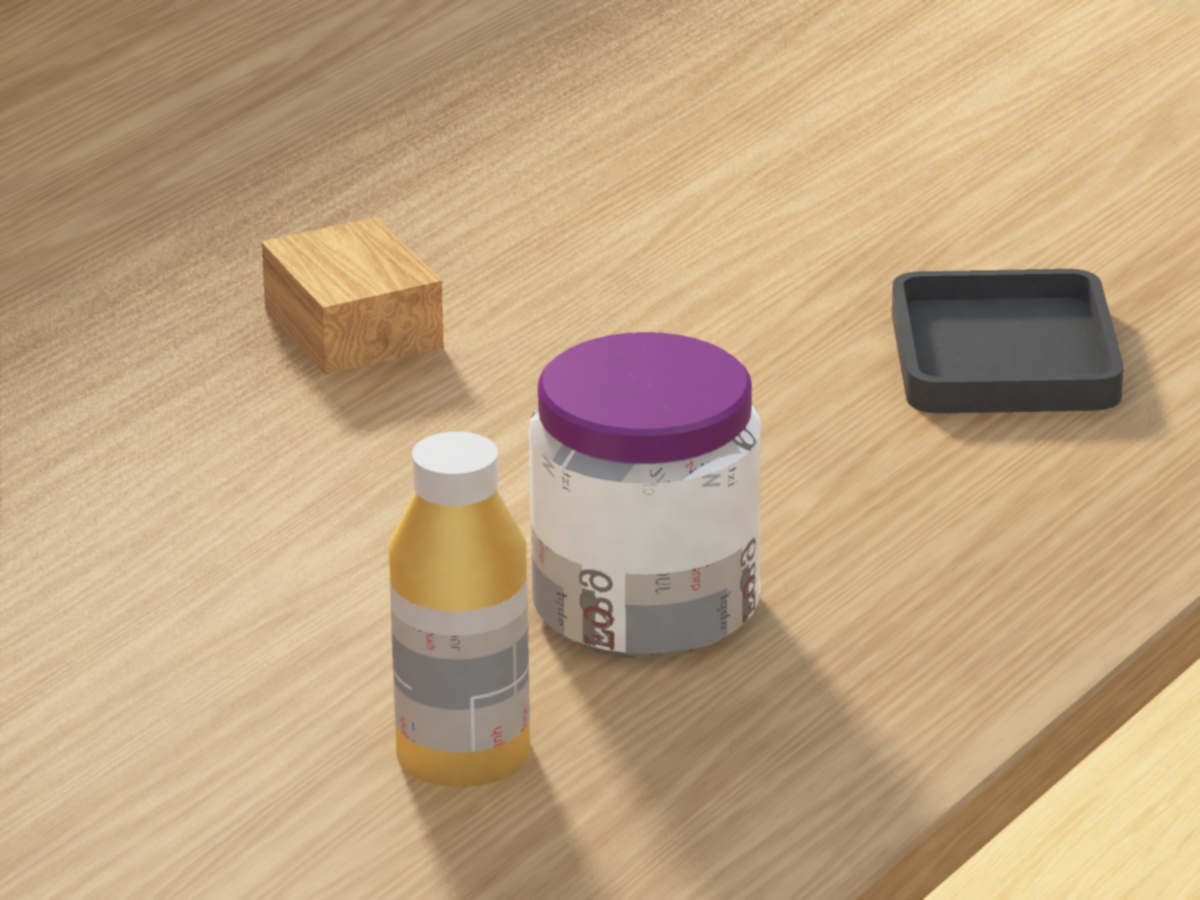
Say the depth of the jar at pixel column 645, row 495. (Unit: metres)
Answer:
1.62 m.
whats closer to the camera the tray at pixel column 1006, row 341 or the bottle at pixel column 459, row 619
Answer:
The bottle.
What's the camera depth reading for the surface at column 530, row 442, in metres?
Answer:
1.65 m.
What's the 3D distance the tray at pixel column 1006, row 341 to the block at pixel column 352, row 295, in metres?
Answer:
0.28 m.
the block at pixel column 352, row 295 further than 0.8 m from cam
(Y/N)
Answer:
Y.
Tell me which of the surface at column 963, row 745 and the surface at column 1001, row 271 is more distant from the lens.
Answer:
The surface at column 1001, row 271.
I'd like the distance from the camera to the surface at column 917, row 360. (Unit: metres)
Answer:
1.86 m.
In the actual world, the surface at column 1063, row 787 is how far from the bottle at pixel column 459, row 619, in metres?
Answer:
1.70 m.
